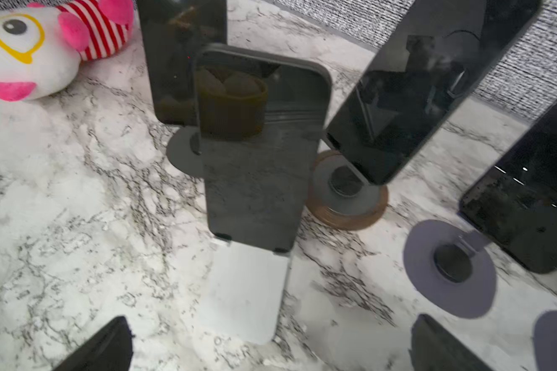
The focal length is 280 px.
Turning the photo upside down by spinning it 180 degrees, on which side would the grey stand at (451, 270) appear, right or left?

left

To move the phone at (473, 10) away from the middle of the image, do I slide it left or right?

right

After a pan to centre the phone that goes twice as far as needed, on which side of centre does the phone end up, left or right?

left

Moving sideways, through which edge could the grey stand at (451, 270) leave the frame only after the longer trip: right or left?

left

